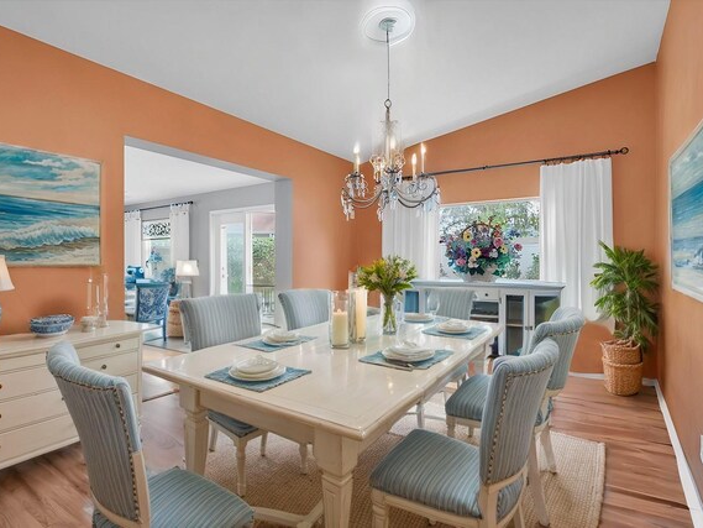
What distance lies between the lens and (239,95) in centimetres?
316

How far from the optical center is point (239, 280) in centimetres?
645

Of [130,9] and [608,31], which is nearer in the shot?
[130,9]

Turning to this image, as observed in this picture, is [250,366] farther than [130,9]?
No

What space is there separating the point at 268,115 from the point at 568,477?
3.45 meters

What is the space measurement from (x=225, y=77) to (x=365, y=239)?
2.68 metres

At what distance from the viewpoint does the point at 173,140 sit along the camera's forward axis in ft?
9.84

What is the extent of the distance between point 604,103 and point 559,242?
1356 mm

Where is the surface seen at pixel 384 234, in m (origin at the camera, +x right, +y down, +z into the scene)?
(0.40, -0.36, 4.80)

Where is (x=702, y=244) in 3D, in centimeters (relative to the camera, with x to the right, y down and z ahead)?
(157, -9, 177)

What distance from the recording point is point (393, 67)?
3.04m

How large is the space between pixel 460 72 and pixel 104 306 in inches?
126

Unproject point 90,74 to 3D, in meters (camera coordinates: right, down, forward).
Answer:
(-1.70, -1.23, 2.54)

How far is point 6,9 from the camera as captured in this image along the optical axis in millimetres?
2086

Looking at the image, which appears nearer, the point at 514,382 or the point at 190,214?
the point at 514,382

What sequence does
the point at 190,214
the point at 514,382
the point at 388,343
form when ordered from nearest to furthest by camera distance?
the point at 514,382 → the point at 388,343 → the point at 190,214

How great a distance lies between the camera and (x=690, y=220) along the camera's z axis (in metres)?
2.00

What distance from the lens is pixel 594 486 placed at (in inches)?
80.9

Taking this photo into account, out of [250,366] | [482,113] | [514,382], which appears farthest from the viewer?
[482,113]

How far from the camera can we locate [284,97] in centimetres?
329

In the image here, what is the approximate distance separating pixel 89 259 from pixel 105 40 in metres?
1.37

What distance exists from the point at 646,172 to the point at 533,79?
51.9 inches

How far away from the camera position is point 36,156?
234cm
